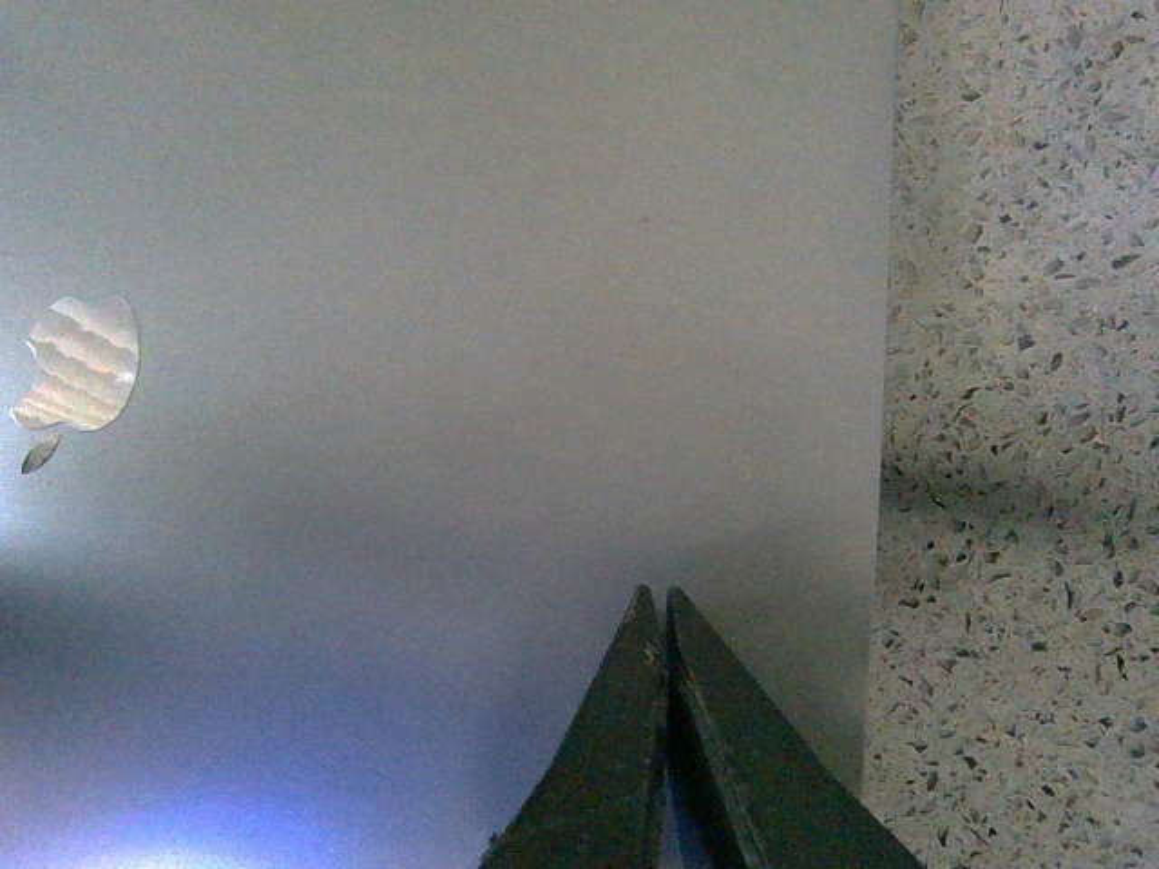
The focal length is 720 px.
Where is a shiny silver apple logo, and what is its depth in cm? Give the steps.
Pixel: (86, 352)
Opposite edges: (75, 299), (75, 428)
Size in pixels = 428 - 299 = 129 px
Actual size ≈ 2.4 cm
Depth = focal length · actual size / size in pixels = 720 · 2.4 / 129 = 13.4 cm
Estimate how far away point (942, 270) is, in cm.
13.4
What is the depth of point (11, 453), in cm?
12.7
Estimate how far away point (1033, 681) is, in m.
0.12
